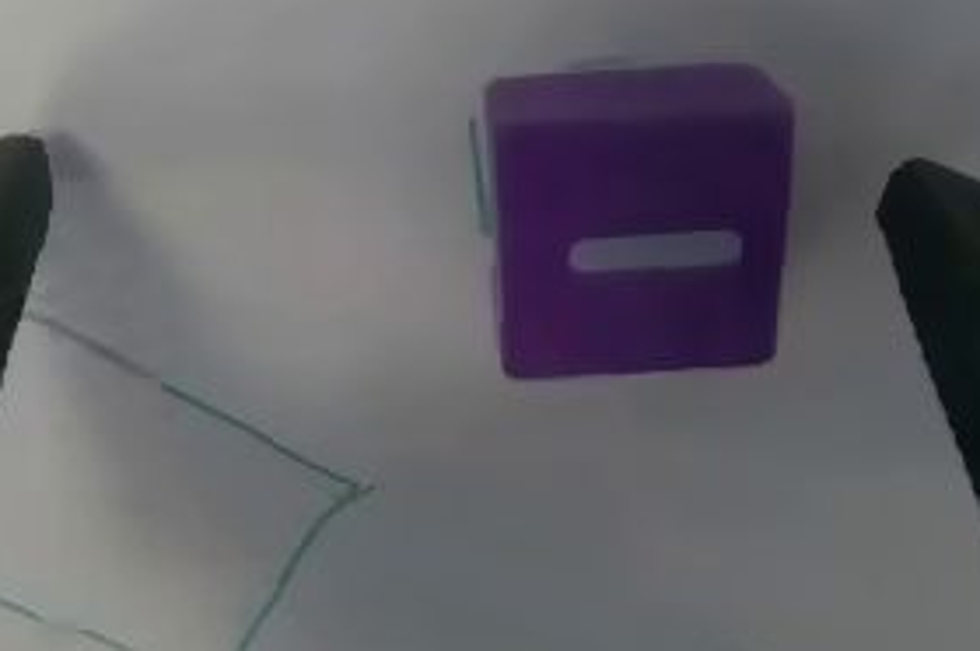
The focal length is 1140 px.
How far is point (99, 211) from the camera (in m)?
0.13
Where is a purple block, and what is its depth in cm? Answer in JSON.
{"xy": [638, 152], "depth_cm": 11.2}
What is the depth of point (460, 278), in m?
0.14
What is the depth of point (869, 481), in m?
0.15
